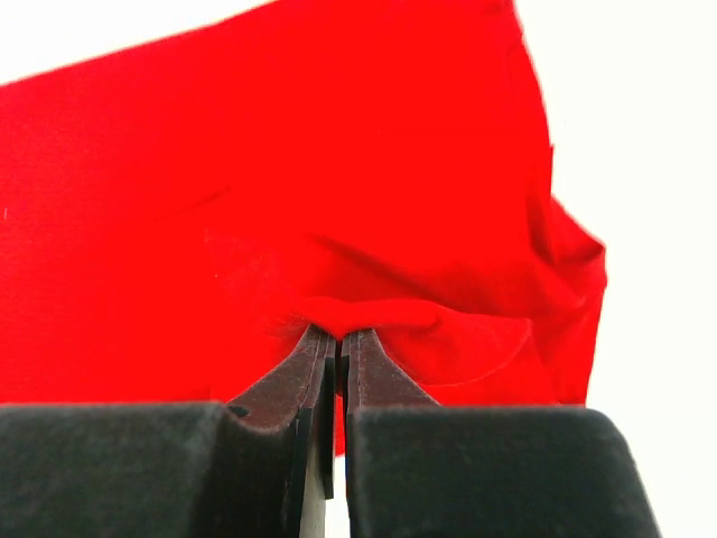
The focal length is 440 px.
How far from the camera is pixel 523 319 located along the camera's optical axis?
0.27 meters

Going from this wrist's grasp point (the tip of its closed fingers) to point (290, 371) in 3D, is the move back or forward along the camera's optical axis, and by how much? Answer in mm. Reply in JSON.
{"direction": "back", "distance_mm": 53}

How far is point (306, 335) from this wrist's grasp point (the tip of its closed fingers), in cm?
2.8

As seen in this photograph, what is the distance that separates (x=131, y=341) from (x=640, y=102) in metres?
0.37

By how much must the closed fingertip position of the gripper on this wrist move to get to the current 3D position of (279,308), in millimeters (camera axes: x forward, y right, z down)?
(121, -44, 3)

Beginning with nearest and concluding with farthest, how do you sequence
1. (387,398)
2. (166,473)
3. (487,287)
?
(166,473) → (387,398) → (487,287)

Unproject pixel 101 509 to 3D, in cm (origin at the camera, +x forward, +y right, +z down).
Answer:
(2.9, -1.8, 1.6)

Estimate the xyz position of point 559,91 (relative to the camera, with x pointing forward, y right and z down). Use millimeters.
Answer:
(284, 129, -117)

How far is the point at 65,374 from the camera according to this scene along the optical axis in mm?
285

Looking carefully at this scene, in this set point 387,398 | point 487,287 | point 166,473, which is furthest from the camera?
point 487,287

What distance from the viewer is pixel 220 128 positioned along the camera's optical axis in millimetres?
278

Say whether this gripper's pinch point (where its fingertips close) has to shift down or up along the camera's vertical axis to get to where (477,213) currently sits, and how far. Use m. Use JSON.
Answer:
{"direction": "up", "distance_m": 0.055}

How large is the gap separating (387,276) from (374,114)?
0.10 meters

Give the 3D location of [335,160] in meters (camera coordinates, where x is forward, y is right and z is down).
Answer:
(0.276, -0.016, -0.069)

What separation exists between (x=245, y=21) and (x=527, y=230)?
220mm

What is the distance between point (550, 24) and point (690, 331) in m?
0.22

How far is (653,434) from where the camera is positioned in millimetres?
290

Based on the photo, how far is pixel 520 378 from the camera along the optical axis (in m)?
0.25

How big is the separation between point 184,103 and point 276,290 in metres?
0.13

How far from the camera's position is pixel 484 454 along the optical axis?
0.103ft

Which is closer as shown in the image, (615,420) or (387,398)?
(387,398)

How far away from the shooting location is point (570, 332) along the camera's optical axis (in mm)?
273

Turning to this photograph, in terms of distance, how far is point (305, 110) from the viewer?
0.909ft

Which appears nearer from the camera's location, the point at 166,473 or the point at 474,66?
the point at 166,473

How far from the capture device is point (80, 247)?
0.28m

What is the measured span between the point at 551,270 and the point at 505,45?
14.3cm
